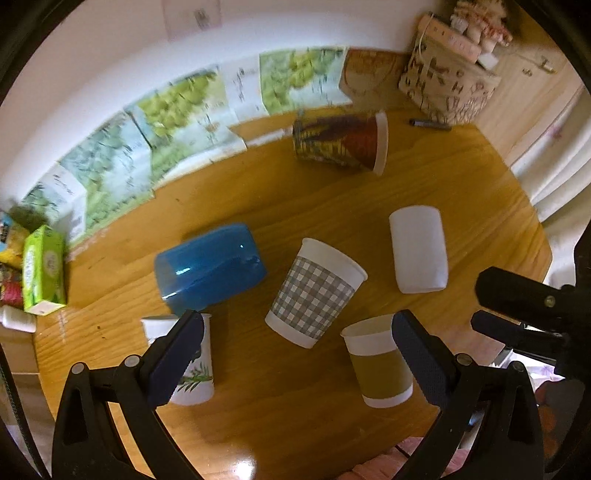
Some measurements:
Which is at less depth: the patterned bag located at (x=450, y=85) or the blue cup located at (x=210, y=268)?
blue cup
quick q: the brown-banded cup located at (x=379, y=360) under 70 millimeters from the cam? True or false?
false
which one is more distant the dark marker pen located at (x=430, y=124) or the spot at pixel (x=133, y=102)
dark marker pen located at (x=430, y=124)
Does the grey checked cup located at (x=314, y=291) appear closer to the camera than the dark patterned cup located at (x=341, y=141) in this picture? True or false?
true
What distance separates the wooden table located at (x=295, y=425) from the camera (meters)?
0.192
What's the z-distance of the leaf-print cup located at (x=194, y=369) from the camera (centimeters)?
16.4
